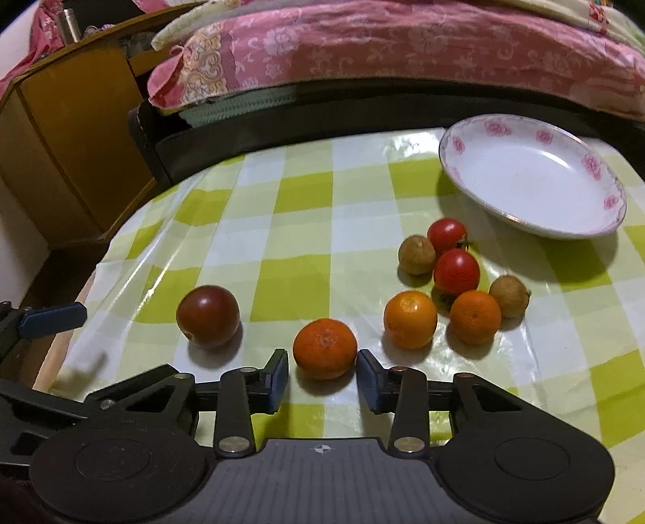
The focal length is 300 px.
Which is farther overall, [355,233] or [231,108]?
[231,108]

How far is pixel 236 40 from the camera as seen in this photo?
0.265m

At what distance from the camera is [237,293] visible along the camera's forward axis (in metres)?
0.221

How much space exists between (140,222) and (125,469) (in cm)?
41.0

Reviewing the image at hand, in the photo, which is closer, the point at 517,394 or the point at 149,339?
the point at 517,394

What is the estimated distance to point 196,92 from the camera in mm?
303

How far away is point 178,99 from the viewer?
1.029 ft

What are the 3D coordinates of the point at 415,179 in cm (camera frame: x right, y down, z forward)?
(8.6, -9.9, 26.1)

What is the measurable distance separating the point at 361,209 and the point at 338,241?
0.041 metres

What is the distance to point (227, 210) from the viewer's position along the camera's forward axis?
0.945 ft

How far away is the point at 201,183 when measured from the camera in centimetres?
32.4

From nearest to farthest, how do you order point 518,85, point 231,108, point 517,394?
point 517,394, point 518,85, point 231,108

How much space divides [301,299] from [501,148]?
25.5 cm

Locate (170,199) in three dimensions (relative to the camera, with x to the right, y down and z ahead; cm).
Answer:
(-21.4, -11.8, 36.4)

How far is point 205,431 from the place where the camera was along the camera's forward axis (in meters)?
0.148

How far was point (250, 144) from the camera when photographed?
34.9cm

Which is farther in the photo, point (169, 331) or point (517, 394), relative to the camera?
point (169, 331)

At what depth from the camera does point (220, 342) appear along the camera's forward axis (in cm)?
17.9

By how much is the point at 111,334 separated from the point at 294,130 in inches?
11.82

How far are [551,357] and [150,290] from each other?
12.31 inches

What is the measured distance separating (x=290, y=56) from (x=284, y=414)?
35.2cm

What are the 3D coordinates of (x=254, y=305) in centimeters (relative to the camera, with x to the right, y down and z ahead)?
(-5.0, 1.5, 21.2)

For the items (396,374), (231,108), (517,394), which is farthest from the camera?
(231,108)
